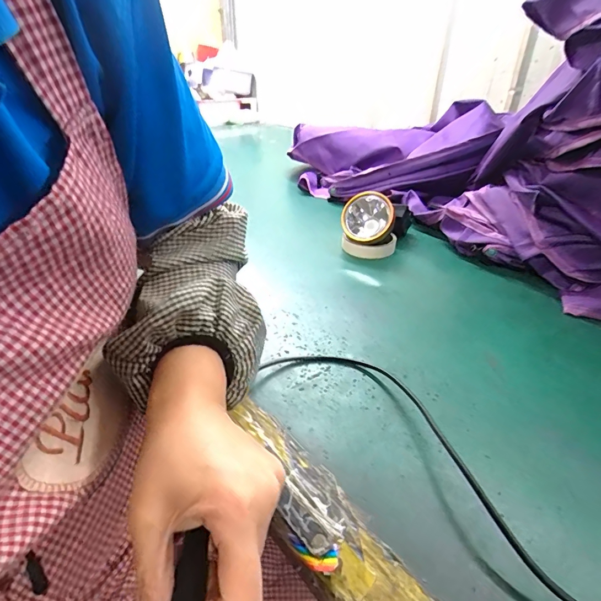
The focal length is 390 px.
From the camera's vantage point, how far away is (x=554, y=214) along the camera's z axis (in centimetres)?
51.3

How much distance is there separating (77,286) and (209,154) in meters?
0.147

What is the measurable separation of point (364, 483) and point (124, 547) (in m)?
0.185

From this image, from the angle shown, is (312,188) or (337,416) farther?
(312,188)

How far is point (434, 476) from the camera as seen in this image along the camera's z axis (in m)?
0.291

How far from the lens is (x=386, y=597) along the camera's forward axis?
226 millimetres

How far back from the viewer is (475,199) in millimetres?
653

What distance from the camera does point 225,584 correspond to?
0.554ft

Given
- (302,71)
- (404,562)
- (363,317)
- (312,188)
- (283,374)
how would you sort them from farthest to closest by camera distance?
(302,71), (312,188), (363,317), (283,374), (404,562)

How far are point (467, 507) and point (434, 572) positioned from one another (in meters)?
0.051

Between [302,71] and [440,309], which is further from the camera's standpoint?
[302,71]

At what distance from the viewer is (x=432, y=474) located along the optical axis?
0.958 ft

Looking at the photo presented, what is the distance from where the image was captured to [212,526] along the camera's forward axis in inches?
7.06

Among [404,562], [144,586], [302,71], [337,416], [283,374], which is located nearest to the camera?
[144,586]

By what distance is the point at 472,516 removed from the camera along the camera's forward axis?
0.263 m

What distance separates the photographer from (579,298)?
0.499 meters

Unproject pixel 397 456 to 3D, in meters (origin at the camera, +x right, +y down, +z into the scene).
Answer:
(0.077, 0.124, 0.308)

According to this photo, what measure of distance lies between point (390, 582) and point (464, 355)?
24.6 centimetres

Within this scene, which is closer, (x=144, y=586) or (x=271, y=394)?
(x=144, y=586)

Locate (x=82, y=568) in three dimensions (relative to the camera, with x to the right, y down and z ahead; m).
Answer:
(-0.151, 0.185, 0.268)

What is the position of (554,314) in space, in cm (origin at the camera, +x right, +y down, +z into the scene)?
(32.3, 1.7, 49.2)

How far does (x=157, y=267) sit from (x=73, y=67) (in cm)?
14.4

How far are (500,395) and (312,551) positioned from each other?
0.745 feet
